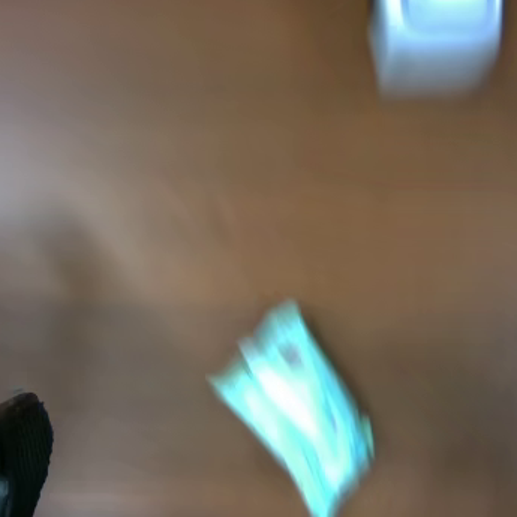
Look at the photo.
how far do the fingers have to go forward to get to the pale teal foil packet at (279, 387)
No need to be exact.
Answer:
Roughly 193 millimetres
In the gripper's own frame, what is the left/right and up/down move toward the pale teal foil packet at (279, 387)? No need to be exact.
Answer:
16 millimetres left; 166 millimetres down
